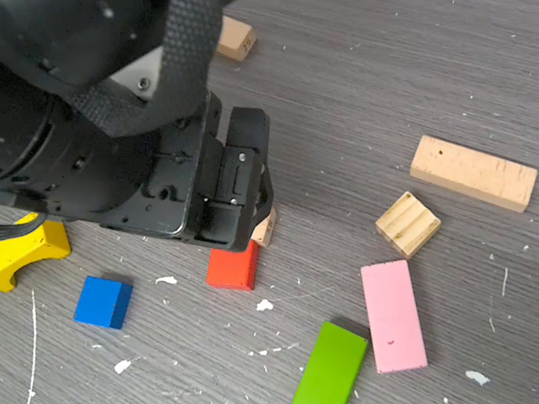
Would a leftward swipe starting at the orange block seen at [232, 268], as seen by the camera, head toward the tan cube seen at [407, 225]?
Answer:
no
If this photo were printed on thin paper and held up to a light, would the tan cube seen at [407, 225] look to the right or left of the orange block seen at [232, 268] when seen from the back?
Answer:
left
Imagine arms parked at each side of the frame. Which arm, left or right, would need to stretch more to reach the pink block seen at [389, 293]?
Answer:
left
